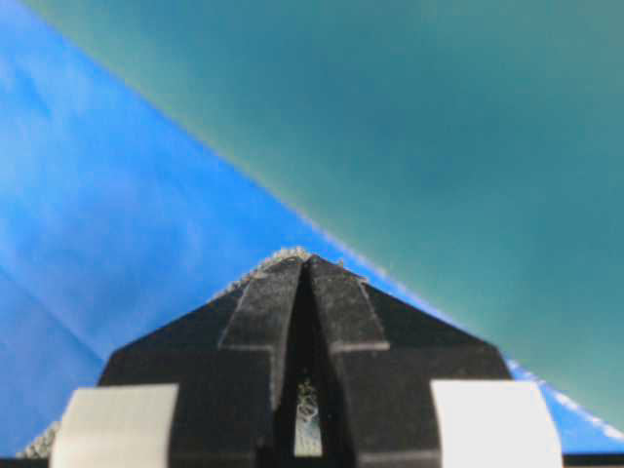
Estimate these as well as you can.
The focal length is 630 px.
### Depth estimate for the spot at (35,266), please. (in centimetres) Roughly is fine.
Depth: 40 cm.

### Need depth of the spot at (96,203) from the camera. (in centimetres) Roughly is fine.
Roughly 42 cm.

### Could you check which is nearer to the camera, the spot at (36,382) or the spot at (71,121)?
The spot at (36,382) is the nearer one.

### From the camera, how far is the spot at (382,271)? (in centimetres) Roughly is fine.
Approximately 41 cm.

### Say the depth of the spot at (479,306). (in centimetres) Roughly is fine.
The camera is 37 cm from the spot at (479,306).

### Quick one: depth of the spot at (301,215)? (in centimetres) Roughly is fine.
It's roughly 42 cm from the lens.

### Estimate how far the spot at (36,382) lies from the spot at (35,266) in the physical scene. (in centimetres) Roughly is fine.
Just about 8 cm.

